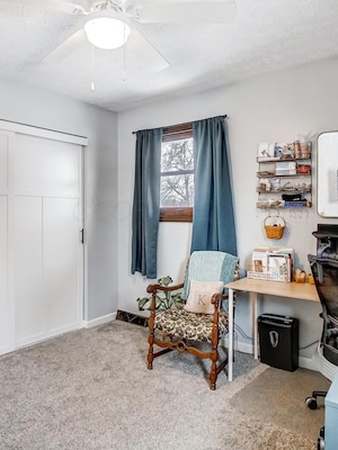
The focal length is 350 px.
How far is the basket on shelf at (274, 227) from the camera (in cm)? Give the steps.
Opposite edges: (274, 215), (274, 239)
Actual size: about 21.1 cm
Size in the image = 239 - 215 = 24 px
Distance = focal length * actual size / size in the image = 350 * 21.1 / 24 = 307.7 cm
